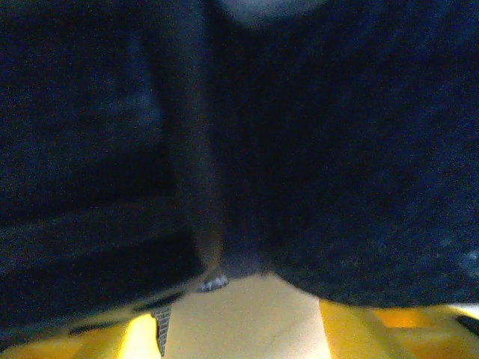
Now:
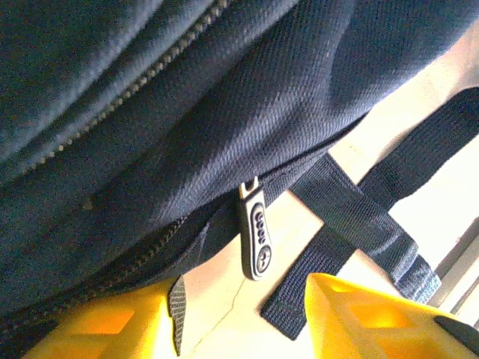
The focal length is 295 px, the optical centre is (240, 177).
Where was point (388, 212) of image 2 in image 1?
out of view
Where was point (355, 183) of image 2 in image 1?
out of view
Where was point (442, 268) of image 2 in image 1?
out of view
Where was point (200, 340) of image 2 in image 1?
out of view
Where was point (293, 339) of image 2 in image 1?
out of view
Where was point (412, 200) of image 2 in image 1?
out of view
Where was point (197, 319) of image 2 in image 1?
out of view
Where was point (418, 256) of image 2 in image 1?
out of view
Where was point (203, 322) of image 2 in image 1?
out of view
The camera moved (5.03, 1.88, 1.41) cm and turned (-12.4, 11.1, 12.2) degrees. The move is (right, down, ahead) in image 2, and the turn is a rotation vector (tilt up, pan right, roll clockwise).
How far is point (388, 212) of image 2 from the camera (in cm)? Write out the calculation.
In image 1: out of view, so can't triangulate
Depth by eye ~ 15.6 cm
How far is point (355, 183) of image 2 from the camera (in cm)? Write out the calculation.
In image 1: out of view, so can't triangulate
Depth by eye ~ 14.5 cm
